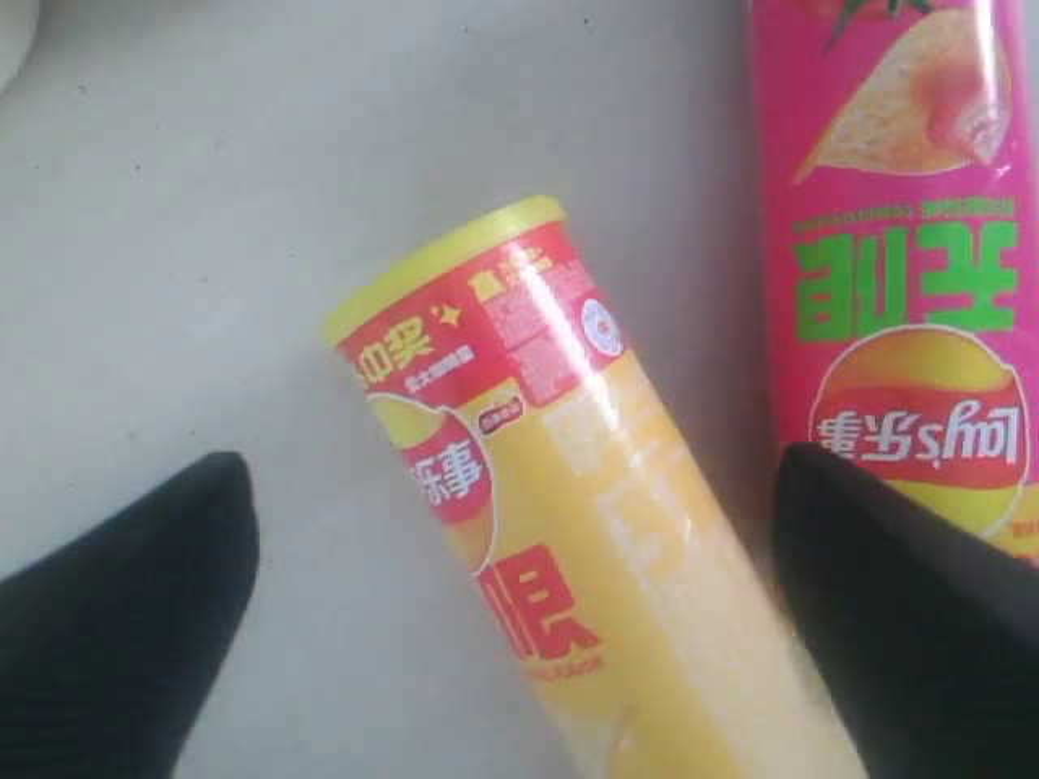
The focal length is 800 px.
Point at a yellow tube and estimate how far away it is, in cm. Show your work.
Pixel: (552, 489)
Edges: (485, 597), (704, 479)
Size in the image = sqrt((704 - 485)^2 + (597 - 479)^2) = 249 px
Real size ≈ 5.6 cm
Distance = focal length * real size / size in the image = 800 * 5.6 / 249 = 18.0 cm
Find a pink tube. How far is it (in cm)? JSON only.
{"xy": [893, 244], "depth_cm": 18.3}
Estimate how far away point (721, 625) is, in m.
0.169
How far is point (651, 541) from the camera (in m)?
0.170
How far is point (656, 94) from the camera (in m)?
0.247
